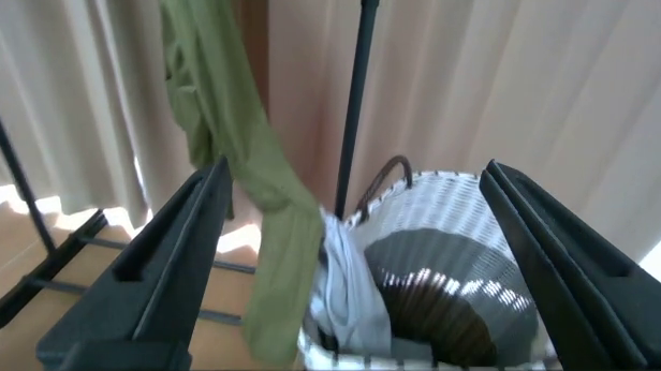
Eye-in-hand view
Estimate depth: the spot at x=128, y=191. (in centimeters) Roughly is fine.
Estimated at 98cm.
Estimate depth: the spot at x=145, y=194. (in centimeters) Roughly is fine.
Estimated at 102cm.
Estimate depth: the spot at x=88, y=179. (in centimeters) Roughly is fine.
Estimated at 96cm.
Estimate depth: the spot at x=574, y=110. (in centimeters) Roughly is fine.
Estimated at 78cm.
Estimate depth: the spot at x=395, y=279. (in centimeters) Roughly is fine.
Estimated at 82cm.
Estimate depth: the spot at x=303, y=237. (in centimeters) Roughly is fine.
Estimated at 40cm.
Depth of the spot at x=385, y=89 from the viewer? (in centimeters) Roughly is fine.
76cm, roughly.
